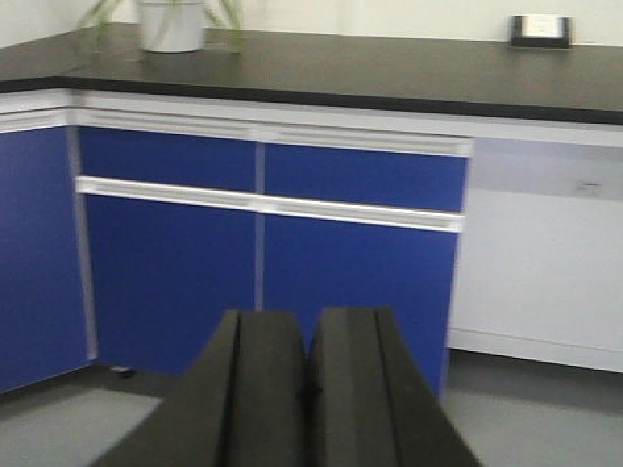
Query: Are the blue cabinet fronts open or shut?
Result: Shut
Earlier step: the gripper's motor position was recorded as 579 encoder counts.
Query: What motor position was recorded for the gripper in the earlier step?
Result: 579 encoder counts
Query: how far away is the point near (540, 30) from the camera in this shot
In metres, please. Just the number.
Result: 1.6
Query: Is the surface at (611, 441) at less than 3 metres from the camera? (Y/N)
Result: Y
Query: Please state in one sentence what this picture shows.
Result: The picture shows blue and white cabinets beneath a dark countertop, with dark gripper fingers in the foreground.
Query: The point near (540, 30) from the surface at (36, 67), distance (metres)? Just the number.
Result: 1.2
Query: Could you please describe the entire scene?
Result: A run of blue cabinets with pale horizontal strips stands beside a white panel, all beneath a long dark countertop. A plant in a white pot and a small dark-framed object rest on the countertop. The floor is grey, and two dark gripper fingers extend upward from the bottom edge of the image.
